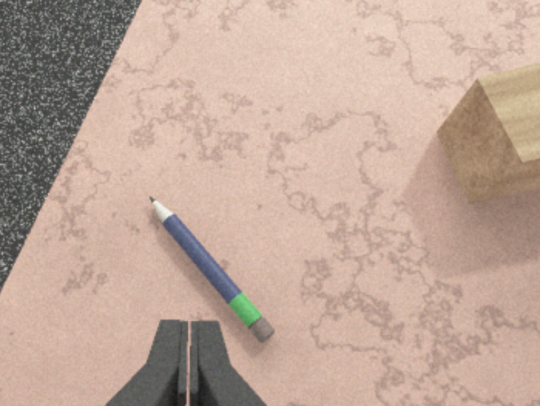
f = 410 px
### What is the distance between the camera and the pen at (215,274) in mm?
190 mm

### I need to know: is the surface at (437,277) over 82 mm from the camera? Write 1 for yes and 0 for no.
1

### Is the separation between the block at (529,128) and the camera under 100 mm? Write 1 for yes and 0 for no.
0

